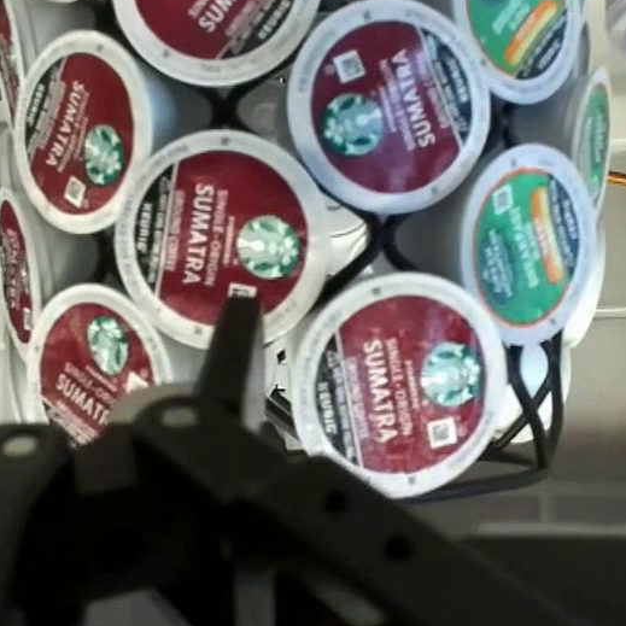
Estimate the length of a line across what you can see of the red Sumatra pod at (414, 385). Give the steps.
Physical size ≈ 4.9 cm
Edges: (306, 327), (494, 429)
Size in pixels = √((494 - 306)² + (429 - 327)²) = 214 px
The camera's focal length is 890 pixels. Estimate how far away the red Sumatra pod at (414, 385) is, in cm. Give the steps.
Distance = focal length × physical size / size in pixels = 890 × 4.9 / 214 = 20.4 cm
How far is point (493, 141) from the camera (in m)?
0.23
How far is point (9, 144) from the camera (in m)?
0.25
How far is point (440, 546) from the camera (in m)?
0.09
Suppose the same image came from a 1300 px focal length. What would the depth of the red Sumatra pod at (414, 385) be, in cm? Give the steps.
Distance = focal length × physical size / size in pixels = 1300 × 4.9 / 214 = 29.8 cm
